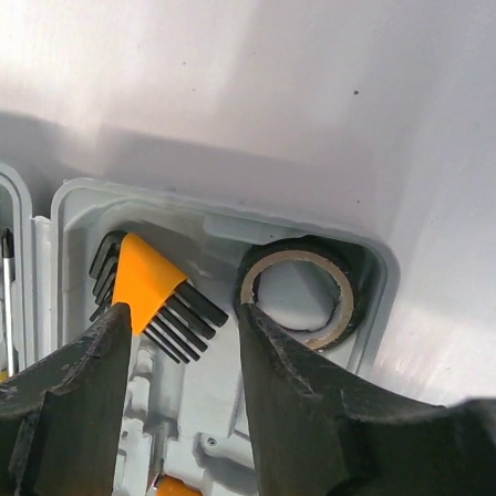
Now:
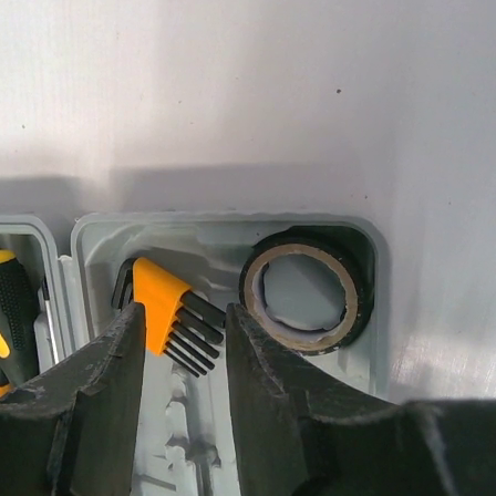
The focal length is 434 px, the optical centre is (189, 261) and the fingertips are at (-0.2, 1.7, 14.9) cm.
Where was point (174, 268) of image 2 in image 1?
[164, 248]
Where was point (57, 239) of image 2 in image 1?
[33, 197]
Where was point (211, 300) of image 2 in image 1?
[198, 287]
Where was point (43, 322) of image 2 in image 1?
out of view
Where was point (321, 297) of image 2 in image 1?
[313, 301]
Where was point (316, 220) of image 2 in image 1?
[335, 235]
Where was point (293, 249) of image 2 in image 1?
[303, 256]
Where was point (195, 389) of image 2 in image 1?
[161, 365]
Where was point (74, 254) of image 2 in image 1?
[55, 217]
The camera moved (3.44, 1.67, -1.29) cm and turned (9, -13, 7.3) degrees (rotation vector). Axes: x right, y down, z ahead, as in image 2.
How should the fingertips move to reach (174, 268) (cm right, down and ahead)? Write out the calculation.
Same point in image 1: (164, 248)
Lens distortion: small
With the camera's turn undone = (164, 248) rotated by (-9, 13, -7.3) degrees = (266, 314)
Shift in x = 266 - 174 = 92 px
Pixels from centre = 266 - 189 = 77 px
Depth = (focal length * move right - pixels from centre * move ahead) / shift = (434 * 3.44 - 77 * (-1.29)) / 92 = (1492.96 - (-99.33)) / 92 = 1592.29 / 92 = 17.3 cm
Right of the camera = (x - centre x) * depth / focal length = (174 - 189) * 17.3 / 434 = -0.6 cm
Down from the camera = (y - centre y) * depth / focal length = (268 - 261) * 17.3 / 434 = 0.3 cm
From the fingertips = (right, down, depth) - fingertips = (-0.6, 0.3, 17.3) - (-0.2, 1.7, 14.9) = (-0.4, -1.4, 2.4) cm
Between the fingers? no
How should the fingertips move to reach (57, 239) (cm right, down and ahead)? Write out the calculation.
Same point in image 1: (33, 197)
Lens distortion: small
With the camera's turn undone = (33, 197) rotated by (-9, 13, -7.3) degrees = (136, 280)
Shift in x = 136 - 57 = 79 px
Pixels from centre = 136 - 189 = -53 px
Depth = (focal length * move right - pixels from centre * move ahead) / shift = (434 * 3.44 - (-53) * (-1.29)) / 79 = (1492.96 - 68.37) / 79 = 1424.59 / 79 = 18.0 cm
Right of the camera = (x - centre x) * depth / focal length = (57 - 189) * 18.0 / 434 = -5.5 cm
Down from the camera = (y - centre y) * depth / focal length = (239 - 261) * 18.0 / 434 = -0.9 cm
From the fingertips = (right, down, depth) - fingertips = (-5.5, -0.9, 18.0) - (-0.2, 1.7, 14.9) = (-5.3, -2.6, 3.1) cm
Between the fingers? no
